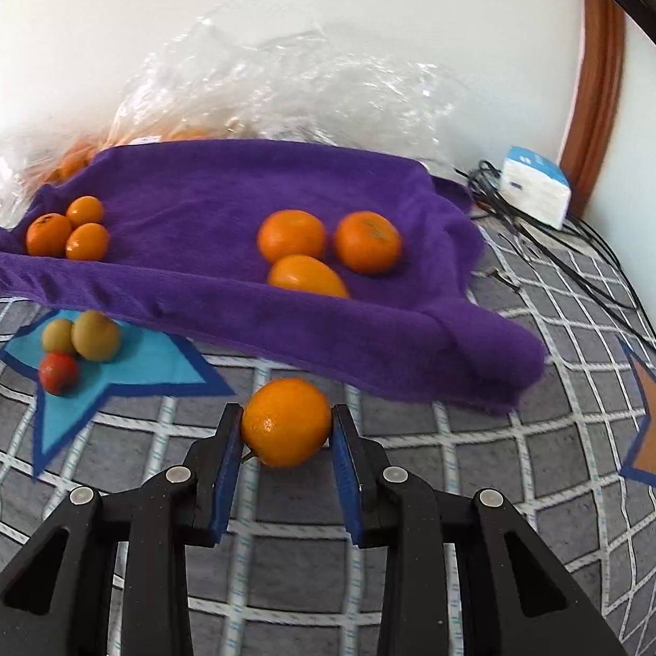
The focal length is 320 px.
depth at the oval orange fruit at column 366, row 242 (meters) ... 0.176
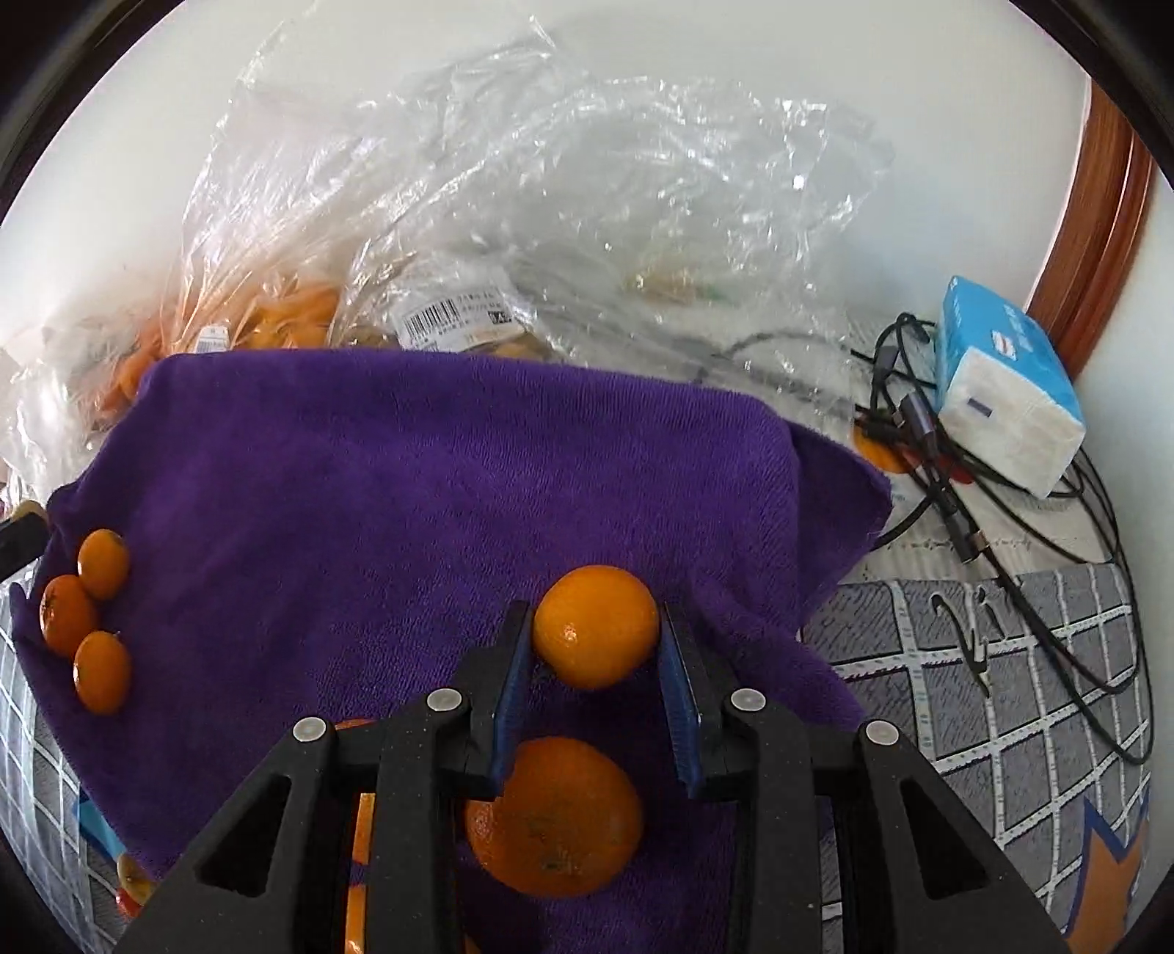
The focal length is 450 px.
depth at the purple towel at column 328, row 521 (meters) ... 0.150
